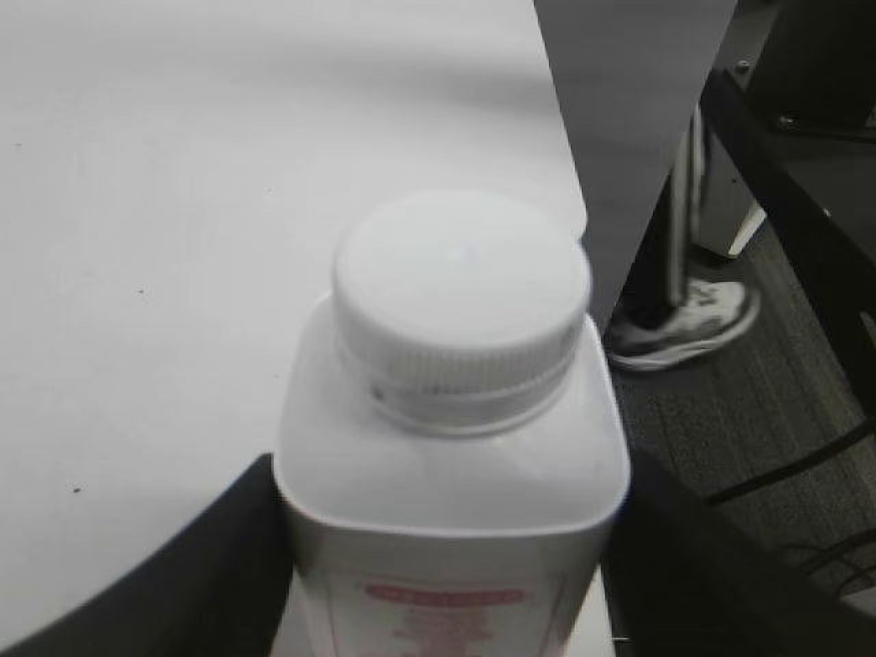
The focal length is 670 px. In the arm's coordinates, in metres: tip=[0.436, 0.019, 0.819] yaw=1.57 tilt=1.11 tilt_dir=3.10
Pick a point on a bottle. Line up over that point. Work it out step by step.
Bottle: at (453, 472)
Spot straight below the gripper: (453, 505)
Error right in the image ~ -0.003 m
Error up in the image ~ -0.007 m, ignoring height (the point only appears above the landing spot because of the viewpoint)
Image right, in the arm's axes = (cos(yaw), sin(yaw)) = (cos(1.57), sin(1.57)) = (0.001, 1.000)
Image up, in the arm's axes = (-sin(yaw), cos(yaw)) = (-1.000, 0.001)
Move = error right * image right + error up * image up = -0.003 * (0.001, 1.000) + (-0.007) * (-1.000, 0.001) = (0.007, -0.003) m
Target = tip + move = (0.436, 0.019) + (0.007, -0.003) = (0.443, 0.016) m
Length of the move = sqrt(0.007**2 + (-0.003)**2) = 0.008 m
Lined up before the move (within 0.02 m)? 0.008 < 0.02, so yes
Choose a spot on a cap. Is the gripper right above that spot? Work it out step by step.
Cap: at (461, 294)
Spot straight below the gripper: (453, 505)
Error right in the image ~ -0.004 m
Error up in the image ~ 0.009 m
Image right, in the arm's axes = (cos(yaw), sin(yaw)) = (cos(1.57), sin(1.57)) = (0.001, 1.000)
Image up, in the arm's axes = (-sin(yaw), cos(yaw)) = (-1.000, 0.001)
Move = error right * image right + error up * image up = -0.004 * (0.001, 1.000) + 0.009 * (-1.000, 0.001) = (-0.009, -0.004) m
Target = tip + move = (0.436, 0.019) + (-0.009, -0.004) = (0.427, 0.015) m
Length of the move = sqrt((-0.009)**2 + (-0.004)**2) = 0.010 m
Lined up (within 0.02 m)? 0.010 < 0.02, so yes
